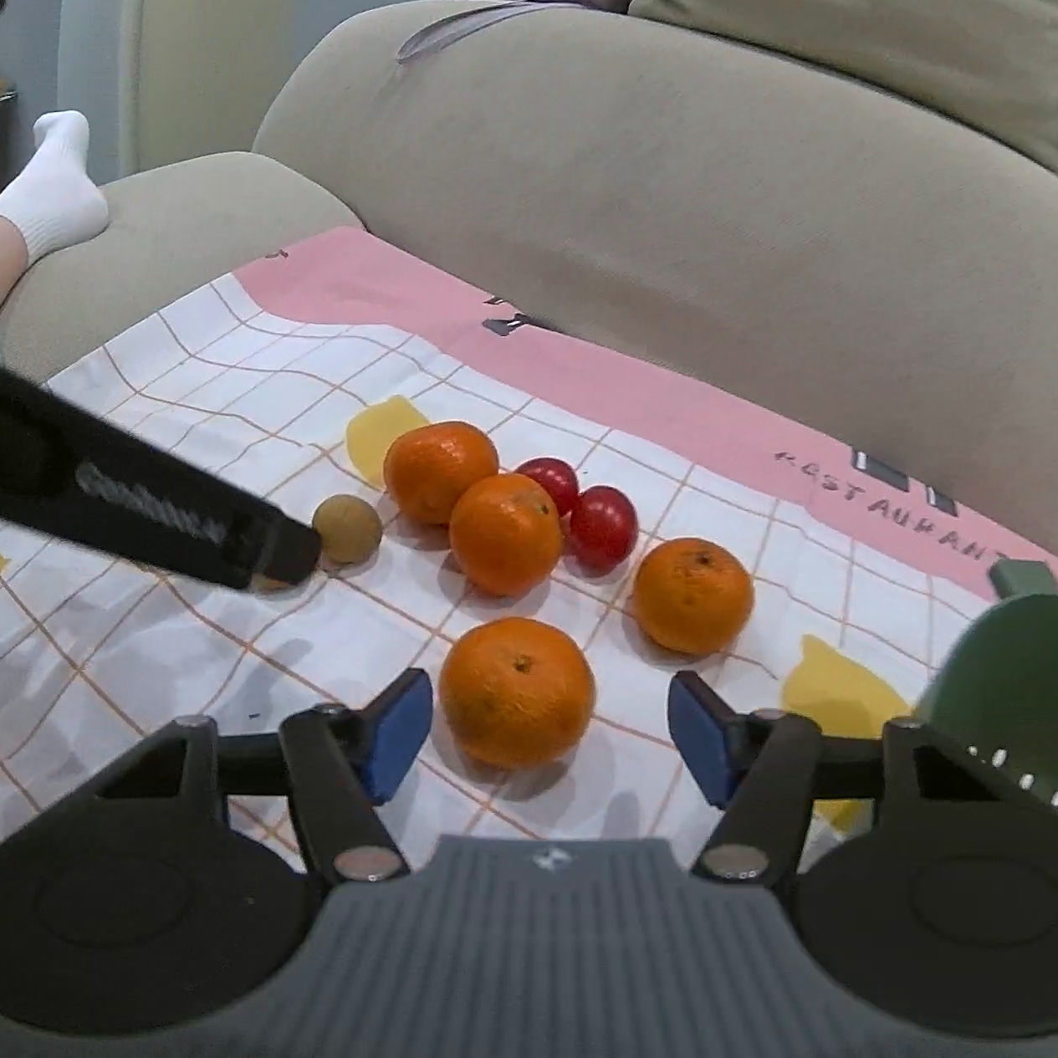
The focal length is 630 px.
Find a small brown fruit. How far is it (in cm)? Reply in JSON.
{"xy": [346, 523], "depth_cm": 23.1}
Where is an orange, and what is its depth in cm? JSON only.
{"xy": [513, 686], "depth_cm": 17.3}
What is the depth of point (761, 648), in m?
0.239
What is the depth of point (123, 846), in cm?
4.9
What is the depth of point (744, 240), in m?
0.395
